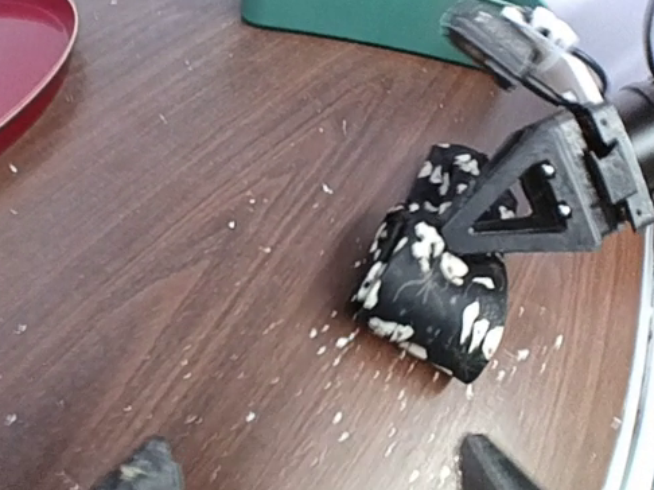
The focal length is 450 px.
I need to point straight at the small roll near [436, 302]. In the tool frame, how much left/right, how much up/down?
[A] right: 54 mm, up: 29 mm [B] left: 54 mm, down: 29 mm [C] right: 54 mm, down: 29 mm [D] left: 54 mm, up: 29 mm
C
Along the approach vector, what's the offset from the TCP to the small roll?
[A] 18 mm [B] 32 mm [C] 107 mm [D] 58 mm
C
